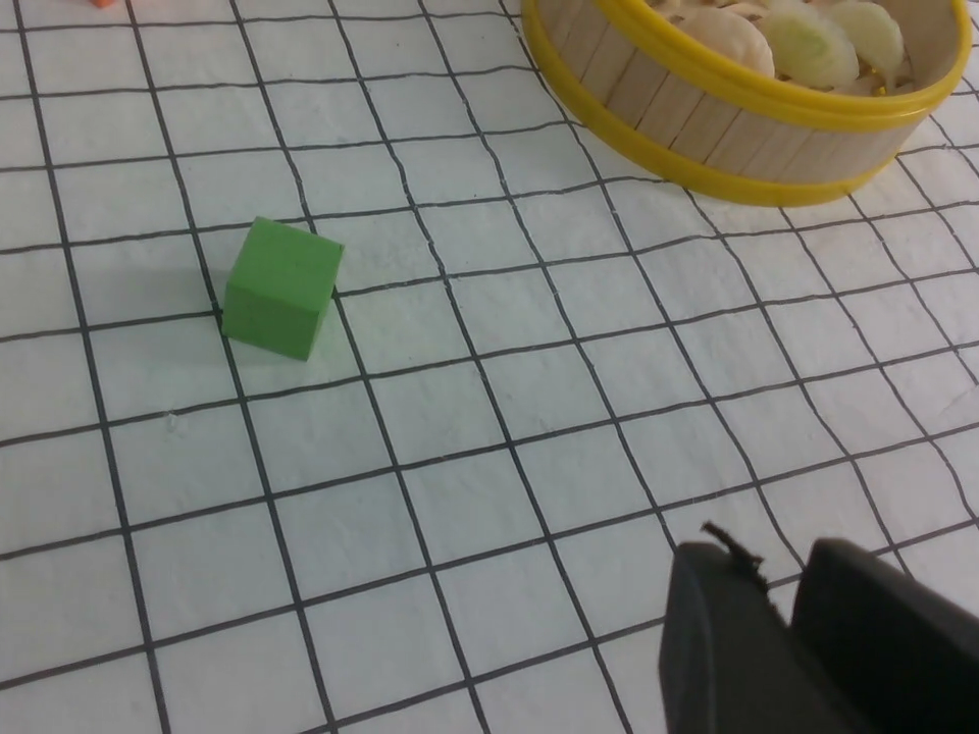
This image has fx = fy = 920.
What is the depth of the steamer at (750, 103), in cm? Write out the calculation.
True size: about 17.7 cm
Endpoints: (565, 103), (942, 103)
Size in the image = 942 - 565 = 377 px
Depth = focal length * true size / size in the image = 920 * 17.7 / 377 = 43.2 cm
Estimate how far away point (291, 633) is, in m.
0.307
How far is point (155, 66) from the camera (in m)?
0.432
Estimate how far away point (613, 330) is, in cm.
41.6
